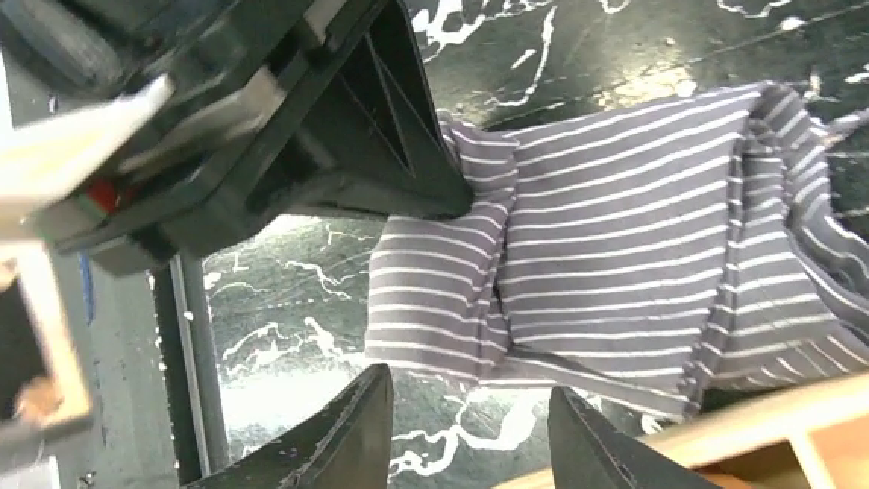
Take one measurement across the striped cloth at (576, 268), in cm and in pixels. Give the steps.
Physical size ≈ 15.5 cm
Opposite edges: (371, 292), (854, 236)
Apparent size = √((854 - 371)² + (292 - 236)²) = 486 px
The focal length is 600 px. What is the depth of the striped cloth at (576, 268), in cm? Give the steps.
Depth = focal length · physical size / apparent size = 600 · 15.5 / 486 = 19.1 cm
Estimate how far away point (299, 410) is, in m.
0.296
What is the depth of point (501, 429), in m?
0.245
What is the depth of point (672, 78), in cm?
20.9
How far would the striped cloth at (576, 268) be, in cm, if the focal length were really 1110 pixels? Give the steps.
Depth = focal length · physical size / apparent size = 1110 · 15.5 / 486 = 35.4 cm
